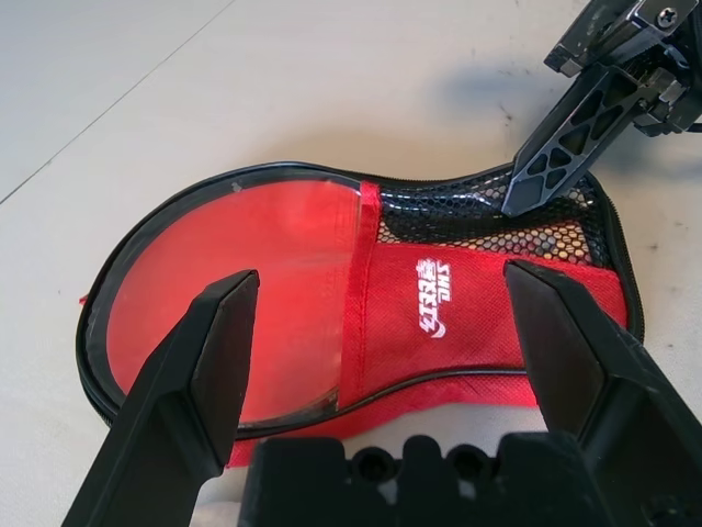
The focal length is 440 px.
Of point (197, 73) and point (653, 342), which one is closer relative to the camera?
point (653, 342)

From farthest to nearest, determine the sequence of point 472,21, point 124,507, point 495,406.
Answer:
1. point 472,21
2. point 495,406
3. point 124,507

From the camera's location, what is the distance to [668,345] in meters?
0.197

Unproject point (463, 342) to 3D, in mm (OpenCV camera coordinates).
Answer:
(50, 34, 193)

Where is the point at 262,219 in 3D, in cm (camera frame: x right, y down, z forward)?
(-5.6, -3.0, 27.8)

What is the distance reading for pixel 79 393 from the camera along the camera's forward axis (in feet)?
0.816

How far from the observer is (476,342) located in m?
0.192

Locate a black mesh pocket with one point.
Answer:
[547, 236]

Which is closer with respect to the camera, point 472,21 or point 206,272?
point 206,272

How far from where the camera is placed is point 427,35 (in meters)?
0.377

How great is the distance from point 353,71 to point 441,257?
9.07 inches

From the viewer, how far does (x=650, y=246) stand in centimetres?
22.6

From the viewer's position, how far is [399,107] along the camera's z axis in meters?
0.331

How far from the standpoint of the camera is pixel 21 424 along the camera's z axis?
0.245 metres

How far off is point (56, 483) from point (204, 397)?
7.96 inches

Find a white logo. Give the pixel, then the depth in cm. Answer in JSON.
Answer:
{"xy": [433, 296], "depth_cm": 20.3}

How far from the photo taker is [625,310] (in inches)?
7.28

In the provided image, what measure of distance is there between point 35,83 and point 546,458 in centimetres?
63.0
